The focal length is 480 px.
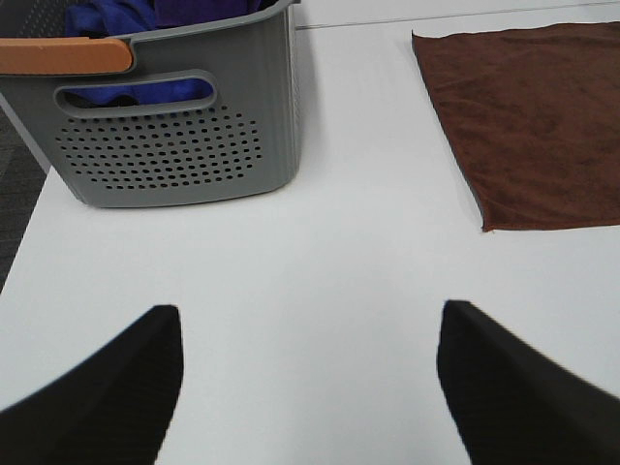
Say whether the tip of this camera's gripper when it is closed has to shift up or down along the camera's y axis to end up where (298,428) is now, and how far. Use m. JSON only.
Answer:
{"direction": "down", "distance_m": 0.122}

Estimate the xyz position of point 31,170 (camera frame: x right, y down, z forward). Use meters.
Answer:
(-0.940, -0.140, 1.641)

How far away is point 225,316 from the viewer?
0.40m

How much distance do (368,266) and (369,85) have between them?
10.50 inches

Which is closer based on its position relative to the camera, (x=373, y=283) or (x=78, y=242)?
(x=373, y=283)

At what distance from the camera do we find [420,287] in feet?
1.34

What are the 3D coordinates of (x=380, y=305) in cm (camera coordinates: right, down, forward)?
(6.0, 7.9, 39.8)

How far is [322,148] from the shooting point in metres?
0.52

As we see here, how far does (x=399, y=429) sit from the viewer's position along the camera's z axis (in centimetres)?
33.6

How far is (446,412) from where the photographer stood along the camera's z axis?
341 millimetres

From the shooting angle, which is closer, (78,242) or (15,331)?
(15,331)

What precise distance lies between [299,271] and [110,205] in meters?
0.20

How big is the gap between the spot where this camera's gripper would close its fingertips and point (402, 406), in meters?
0.26

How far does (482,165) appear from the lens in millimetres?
494

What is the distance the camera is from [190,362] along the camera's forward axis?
376mm

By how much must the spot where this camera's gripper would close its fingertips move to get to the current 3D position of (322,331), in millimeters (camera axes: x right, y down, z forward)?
(11, 65, 265)

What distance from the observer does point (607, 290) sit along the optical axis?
1.303 feet

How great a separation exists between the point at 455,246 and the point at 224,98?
239mm

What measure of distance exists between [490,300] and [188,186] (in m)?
0.29

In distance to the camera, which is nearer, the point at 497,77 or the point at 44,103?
the point at 44,103

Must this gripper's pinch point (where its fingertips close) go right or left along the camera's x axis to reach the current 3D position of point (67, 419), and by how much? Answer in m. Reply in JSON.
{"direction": "left", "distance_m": 0.035}

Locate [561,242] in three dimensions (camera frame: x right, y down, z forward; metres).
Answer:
(0.225, 0.028, 0.429)

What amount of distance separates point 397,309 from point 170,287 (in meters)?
0.20

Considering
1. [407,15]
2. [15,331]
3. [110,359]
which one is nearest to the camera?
[110,359]

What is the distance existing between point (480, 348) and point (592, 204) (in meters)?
0.43

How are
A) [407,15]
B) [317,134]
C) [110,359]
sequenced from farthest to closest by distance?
[407,15], [317,134], [110,359]

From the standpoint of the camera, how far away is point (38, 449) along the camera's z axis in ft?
0.20
